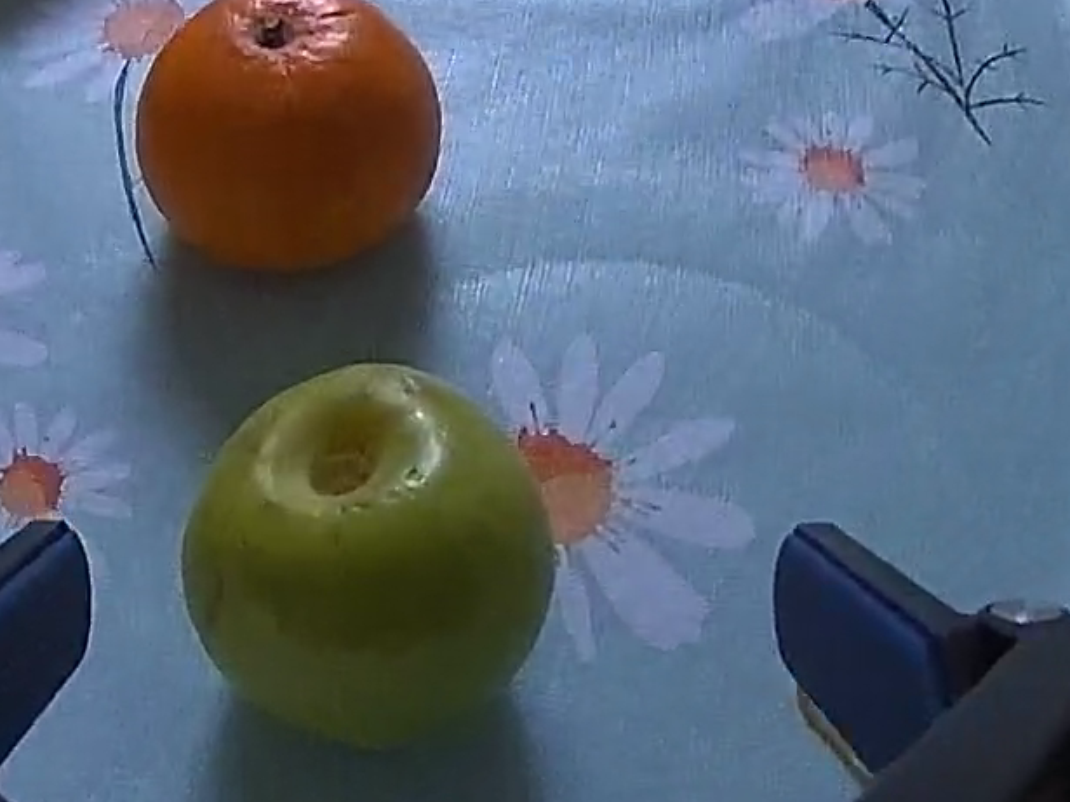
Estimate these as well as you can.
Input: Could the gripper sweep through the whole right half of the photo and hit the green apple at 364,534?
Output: No
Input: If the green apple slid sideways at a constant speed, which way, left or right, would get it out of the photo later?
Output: Right
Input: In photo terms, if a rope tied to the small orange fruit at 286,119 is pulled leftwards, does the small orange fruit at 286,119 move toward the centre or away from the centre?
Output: Away from the centre
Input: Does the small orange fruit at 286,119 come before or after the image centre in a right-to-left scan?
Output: After
